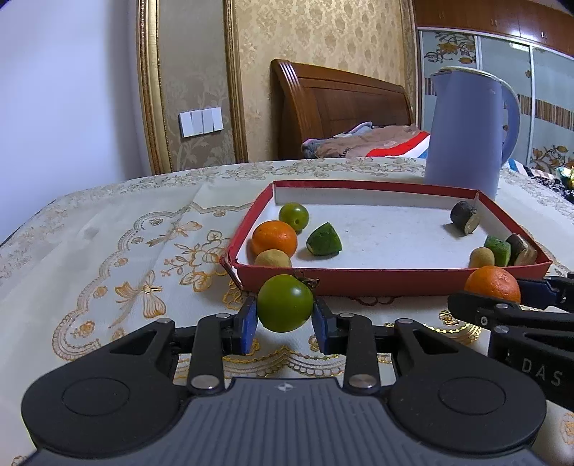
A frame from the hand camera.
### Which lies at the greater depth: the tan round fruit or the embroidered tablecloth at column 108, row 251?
The embroidered tablecloth

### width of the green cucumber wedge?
Around 32 mm

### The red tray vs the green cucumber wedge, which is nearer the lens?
The red tray

